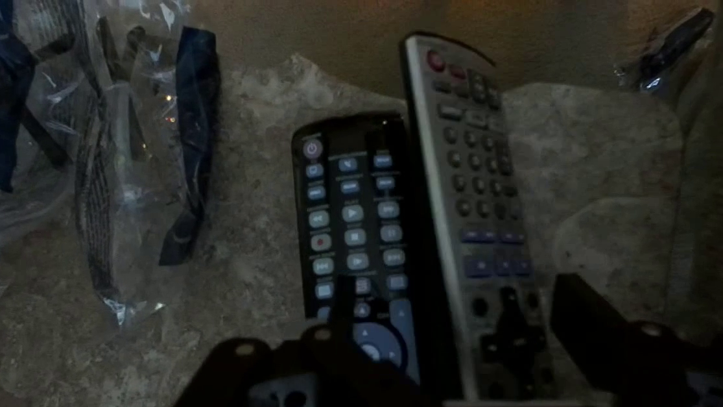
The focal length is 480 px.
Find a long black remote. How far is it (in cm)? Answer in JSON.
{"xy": [349, 148], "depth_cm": 19.3}
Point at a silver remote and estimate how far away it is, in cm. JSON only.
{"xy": [487, 319], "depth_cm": 15.0}
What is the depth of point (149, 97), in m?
0.213
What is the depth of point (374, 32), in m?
0.232
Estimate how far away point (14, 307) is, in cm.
26.0
